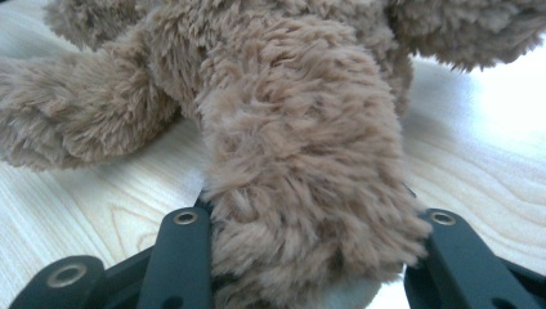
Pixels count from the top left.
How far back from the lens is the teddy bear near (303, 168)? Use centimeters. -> approximately 7 centimeters
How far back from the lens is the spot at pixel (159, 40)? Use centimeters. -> approximately 11 centimeters
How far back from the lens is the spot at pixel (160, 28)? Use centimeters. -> approximately 10 centimeters
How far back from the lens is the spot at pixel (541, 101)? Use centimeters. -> approximately 17 centimeters
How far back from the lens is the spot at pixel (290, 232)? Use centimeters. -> approximately 6 centimeters
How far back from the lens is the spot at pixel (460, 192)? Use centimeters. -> approximately 14 centimeters
